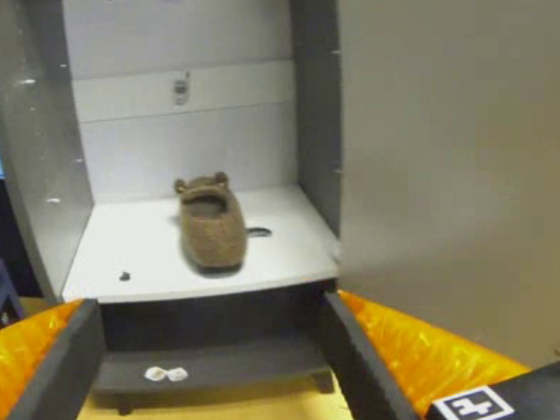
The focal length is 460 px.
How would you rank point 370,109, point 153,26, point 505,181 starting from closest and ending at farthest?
point 505,181, point 370,109, point 153,26

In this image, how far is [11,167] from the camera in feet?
1.318

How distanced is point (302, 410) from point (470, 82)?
0.631 m

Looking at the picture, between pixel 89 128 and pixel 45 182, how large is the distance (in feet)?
0.691

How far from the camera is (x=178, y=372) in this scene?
0.626m

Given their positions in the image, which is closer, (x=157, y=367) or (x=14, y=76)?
(x=14, y=76)

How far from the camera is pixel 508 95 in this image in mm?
227

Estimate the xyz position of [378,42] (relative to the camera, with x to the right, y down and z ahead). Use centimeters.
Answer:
(8.4, -15.0, 34.6)

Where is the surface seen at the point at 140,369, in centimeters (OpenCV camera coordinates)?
(-19.1, 28.1, 62.7)

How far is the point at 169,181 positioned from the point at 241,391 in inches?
16.94

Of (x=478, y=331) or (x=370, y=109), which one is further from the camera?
(x=370, y=109)

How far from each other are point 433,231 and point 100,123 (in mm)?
548

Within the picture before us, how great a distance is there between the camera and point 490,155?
25.9cm

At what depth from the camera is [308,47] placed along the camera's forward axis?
0.570 metres

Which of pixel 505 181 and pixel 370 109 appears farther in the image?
pixel 370 109

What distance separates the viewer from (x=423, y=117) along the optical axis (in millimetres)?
317

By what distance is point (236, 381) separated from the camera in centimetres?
61.2

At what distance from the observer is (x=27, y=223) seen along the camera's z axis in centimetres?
43.2

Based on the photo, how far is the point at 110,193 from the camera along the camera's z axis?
28.94 inches

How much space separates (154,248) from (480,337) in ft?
1.451

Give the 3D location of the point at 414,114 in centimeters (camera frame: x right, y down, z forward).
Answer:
(10.1, -7.6, 32.8)

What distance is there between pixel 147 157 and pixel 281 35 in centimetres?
31.0

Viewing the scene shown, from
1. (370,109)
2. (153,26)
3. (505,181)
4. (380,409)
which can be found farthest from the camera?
(153,26)
